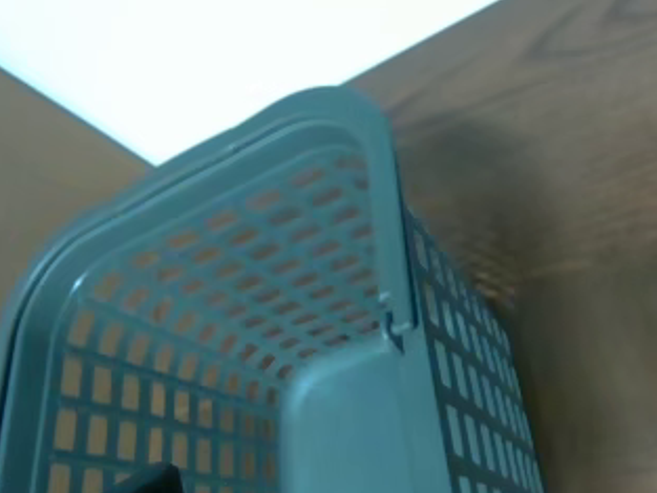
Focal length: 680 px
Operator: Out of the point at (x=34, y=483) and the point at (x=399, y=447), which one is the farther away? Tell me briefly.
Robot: Looks like the point at (x=399, y=447).
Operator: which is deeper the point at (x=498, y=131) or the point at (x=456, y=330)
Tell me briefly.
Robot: Probably the point at (x=498, y=131).
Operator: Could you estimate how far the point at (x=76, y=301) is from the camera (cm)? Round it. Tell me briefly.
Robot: 50 centimetres from the camera.
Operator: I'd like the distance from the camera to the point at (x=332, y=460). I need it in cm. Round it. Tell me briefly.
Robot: Close to 60 centimetres.
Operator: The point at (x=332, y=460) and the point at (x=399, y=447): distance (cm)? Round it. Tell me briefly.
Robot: Around 7 centimetres.
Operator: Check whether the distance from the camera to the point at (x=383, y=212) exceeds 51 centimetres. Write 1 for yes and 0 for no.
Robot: 0
